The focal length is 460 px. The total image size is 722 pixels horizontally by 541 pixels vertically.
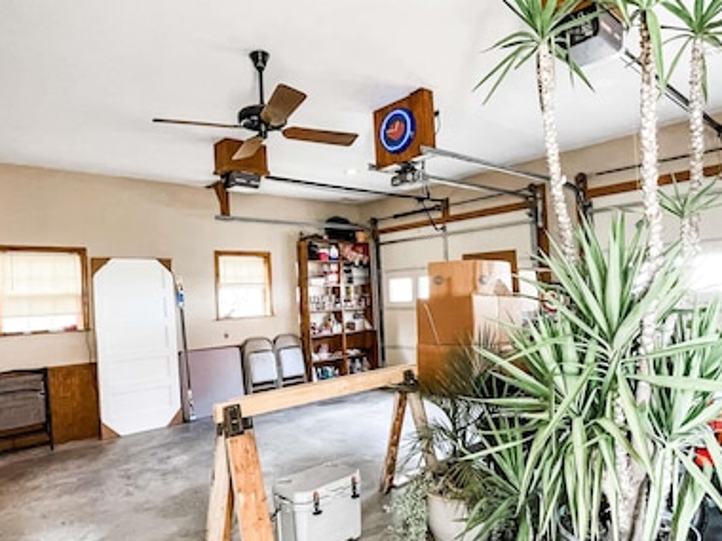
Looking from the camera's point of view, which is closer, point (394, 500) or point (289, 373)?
point (394, 500)

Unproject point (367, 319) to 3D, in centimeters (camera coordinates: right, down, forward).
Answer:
(10, 92, 839)

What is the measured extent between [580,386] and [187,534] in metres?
2.85

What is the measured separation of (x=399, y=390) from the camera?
3.48 meters

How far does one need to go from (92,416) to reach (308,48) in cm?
509

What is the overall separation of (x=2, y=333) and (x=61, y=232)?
133 cm

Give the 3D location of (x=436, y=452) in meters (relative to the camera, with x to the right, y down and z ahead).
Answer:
(0.50, 1.24, 3.12)

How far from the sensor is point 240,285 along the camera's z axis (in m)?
7.23

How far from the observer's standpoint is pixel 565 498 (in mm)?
1967

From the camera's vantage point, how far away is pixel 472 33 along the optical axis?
304cm

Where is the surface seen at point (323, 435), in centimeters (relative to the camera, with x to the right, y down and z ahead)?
(-44, 192, 527)

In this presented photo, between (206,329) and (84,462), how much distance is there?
2.37 metres

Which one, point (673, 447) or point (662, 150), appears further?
point (662, 150)

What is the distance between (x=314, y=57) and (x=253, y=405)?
234cm

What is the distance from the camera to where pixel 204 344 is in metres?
6.67

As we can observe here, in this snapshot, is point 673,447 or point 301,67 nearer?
point 673,447

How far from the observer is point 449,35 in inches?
120

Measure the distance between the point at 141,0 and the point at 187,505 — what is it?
347 centimetres

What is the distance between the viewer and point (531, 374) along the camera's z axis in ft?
6.17

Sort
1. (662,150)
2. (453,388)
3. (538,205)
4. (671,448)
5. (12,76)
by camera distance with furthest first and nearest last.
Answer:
(538,205), (662,150), (12,76), (453,388), (671,448)

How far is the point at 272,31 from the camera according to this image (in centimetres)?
291

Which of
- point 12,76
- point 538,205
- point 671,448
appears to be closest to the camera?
point 671,448

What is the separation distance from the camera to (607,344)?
1.63 metres
